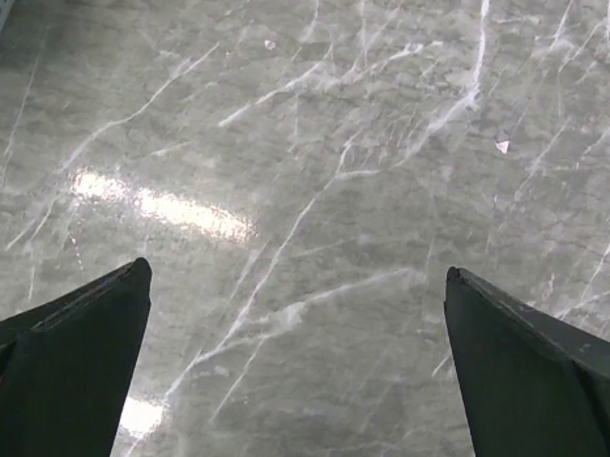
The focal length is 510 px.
Operator: How far away from the viewer does the surface at (399, 338) sit?
Robot: 33.0 cm
Operator: Say the depth of the surface at (583, 274).
Robot: 34.9 cm
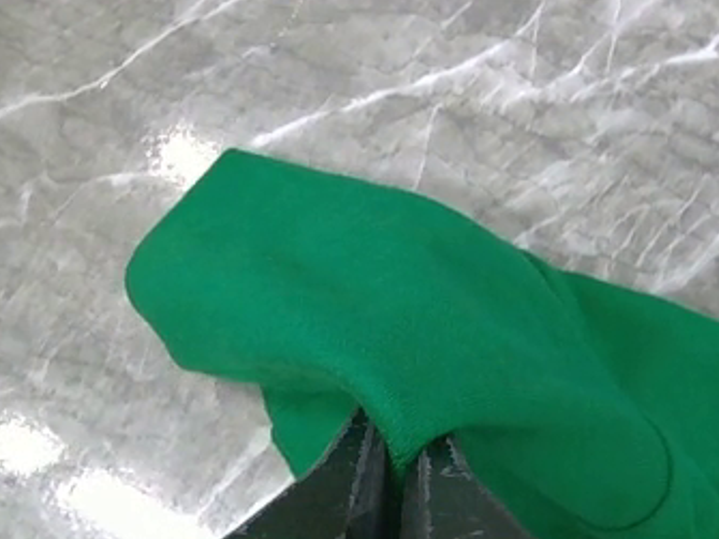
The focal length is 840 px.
Operator: How far away from the viewer does the surface at (277, 452) sit?
Robot: 24.5 cm
Operator: Say the depth of the surface at (226, 59).
Robot: 26.2 cm
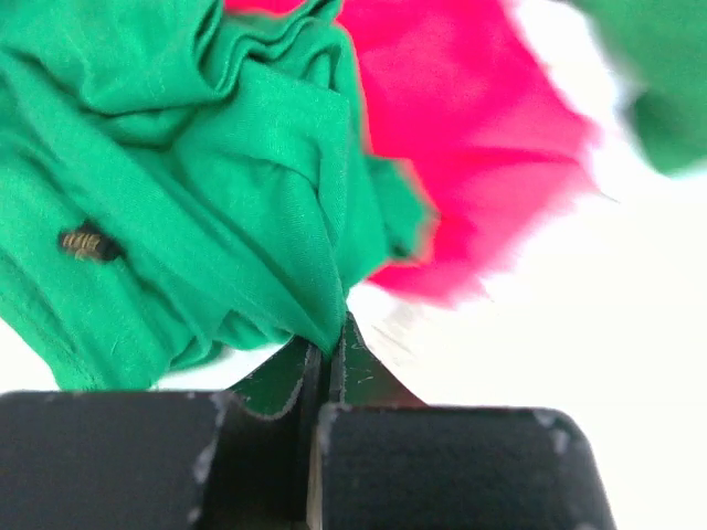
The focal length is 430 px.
Operator: How far away from the viewer does the surface at (483, 148) sit?
Robot: 18.5 cm
Operator: Say the depth of the surface at (455, 56).
Robot: 18.7 cm
